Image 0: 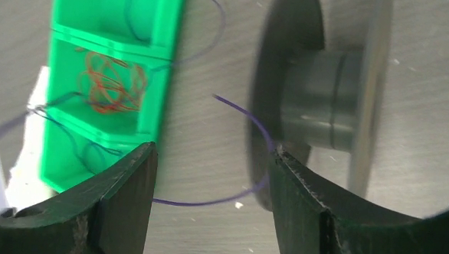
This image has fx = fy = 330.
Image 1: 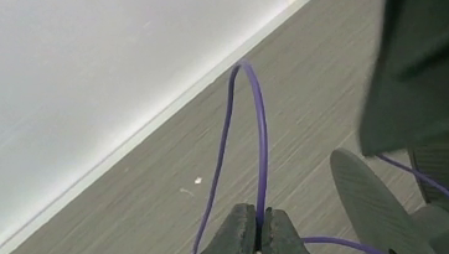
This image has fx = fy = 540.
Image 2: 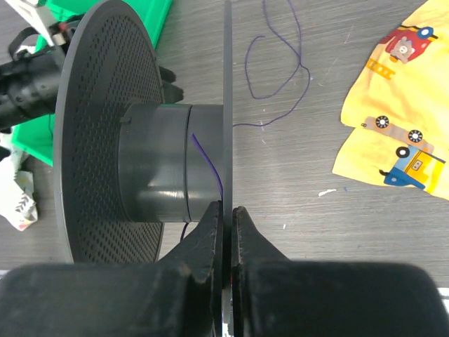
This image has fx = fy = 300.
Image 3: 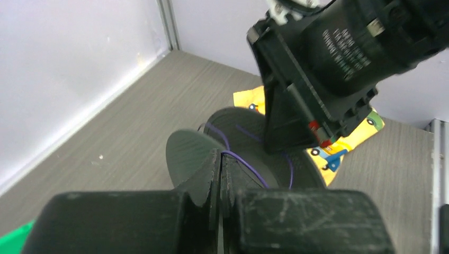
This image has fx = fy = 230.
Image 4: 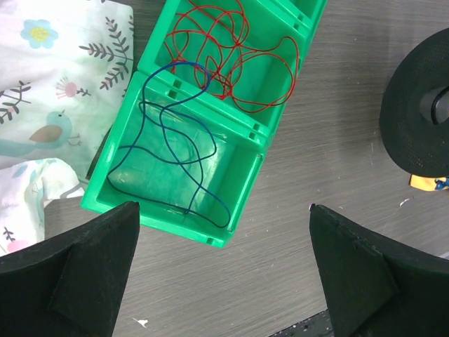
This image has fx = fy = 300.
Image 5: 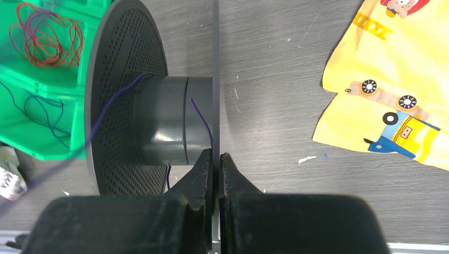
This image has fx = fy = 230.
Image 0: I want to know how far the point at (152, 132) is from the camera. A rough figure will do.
~459 mm.

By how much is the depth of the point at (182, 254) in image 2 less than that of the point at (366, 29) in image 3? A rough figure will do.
28 mm.

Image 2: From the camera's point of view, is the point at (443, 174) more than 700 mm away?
No.

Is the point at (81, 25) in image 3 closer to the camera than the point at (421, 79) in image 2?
No.

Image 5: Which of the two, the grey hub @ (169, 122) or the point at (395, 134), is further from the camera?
The point at (395, 134).

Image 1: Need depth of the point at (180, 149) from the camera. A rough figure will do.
~616 mm.

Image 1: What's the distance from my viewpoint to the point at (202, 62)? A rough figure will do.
~702 mm.

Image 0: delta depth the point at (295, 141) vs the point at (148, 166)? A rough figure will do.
~138 mm.

